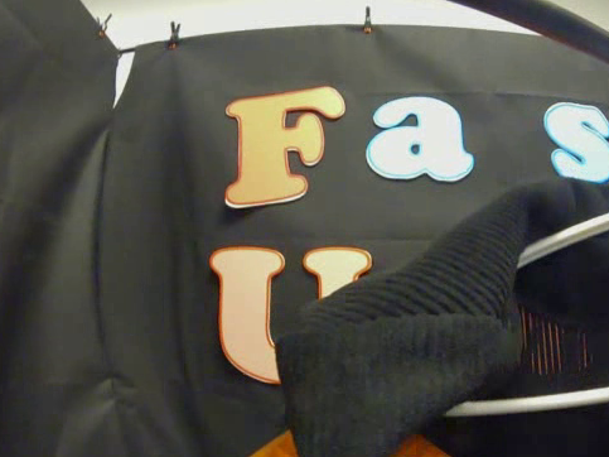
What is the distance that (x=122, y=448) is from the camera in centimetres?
72.8

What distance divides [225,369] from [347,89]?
81.2 centimetres

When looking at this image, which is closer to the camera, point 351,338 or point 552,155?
point 351,338

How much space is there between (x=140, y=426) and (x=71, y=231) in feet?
1.735

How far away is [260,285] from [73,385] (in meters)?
0.494

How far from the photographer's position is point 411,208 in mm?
833

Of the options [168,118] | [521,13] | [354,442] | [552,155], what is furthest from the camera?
[168,118]

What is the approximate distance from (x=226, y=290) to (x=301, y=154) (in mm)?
387

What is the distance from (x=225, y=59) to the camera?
40.58 inches

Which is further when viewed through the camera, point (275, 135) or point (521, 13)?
point (275, 135)

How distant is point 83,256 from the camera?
82.3 cm

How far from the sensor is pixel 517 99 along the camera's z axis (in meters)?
0.878

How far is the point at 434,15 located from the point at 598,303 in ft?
4.462

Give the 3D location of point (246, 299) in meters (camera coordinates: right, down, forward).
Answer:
(-0.125, 0.171, 0.839)

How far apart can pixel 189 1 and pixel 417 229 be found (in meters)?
1.587

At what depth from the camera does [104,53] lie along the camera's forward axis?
97.1cm

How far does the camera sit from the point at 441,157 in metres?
0.862

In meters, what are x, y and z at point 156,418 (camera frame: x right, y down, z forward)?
(-0.357, 0.501, 0.806)

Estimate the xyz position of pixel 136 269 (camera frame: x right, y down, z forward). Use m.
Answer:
(-0.394, 0.108, 0.883)

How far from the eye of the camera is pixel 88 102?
2.989 feet

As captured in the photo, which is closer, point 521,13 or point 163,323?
point 521,13

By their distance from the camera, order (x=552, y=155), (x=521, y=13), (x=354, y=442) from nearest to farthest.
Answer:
(x=354, y=442) → (x=521, y=13) → (x=552, y=155)

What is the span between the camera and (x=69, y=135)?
0.834 m
